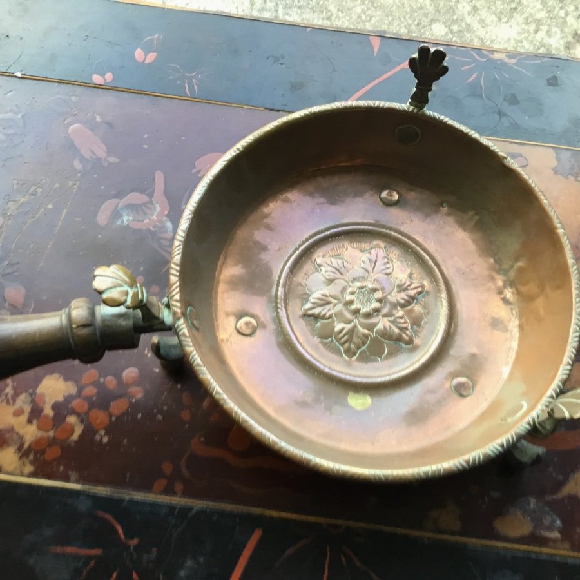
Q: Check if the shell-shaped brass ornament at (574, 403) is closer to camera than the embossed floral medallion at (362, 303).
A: yes
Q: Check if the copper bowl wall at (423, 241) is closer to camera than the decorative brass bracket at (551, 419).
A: no
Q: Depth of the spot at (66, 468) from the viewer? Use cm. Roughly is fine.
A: about 44cm
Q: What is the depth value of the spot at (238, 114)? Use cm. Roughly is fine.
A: about 51cm
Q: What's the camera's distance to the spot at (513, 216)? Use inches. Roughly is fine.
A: about 17in
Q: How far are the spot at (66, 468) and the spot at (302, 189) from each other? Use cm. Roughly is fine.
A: about 20cm
